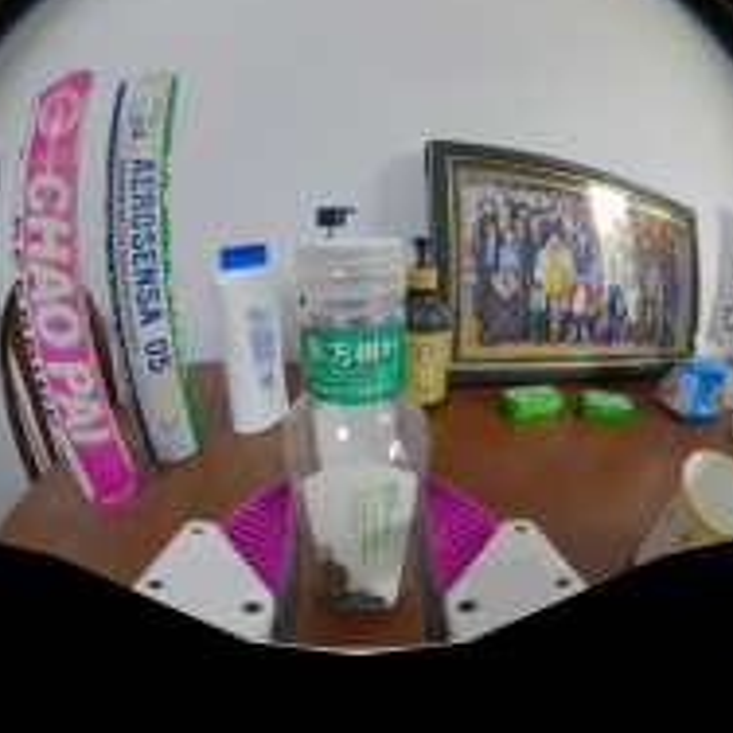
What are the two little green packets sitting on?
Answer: They're on the brown table, in front of the picture frame.
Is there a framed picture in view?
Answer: Yes, a framed group photo.
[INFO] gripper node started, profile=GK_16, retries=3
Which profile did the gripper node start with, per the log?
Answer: It started with profile GK_16.
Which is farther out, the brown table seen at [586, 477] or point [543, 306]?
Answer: point [543, 306]
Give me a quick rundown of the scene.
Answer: A clear plastic bottle with a green label stands between the gripper's purple-ribbed fingers on a brown table. Behind it are two tall printed tubes, a white bottle with a blue cap, a dark pump bottle and a framed group photo. Two small green packets, a blue pack and part of a cup are on the right.
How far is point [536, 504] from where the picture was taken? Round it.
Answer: approx. 0.25 metres
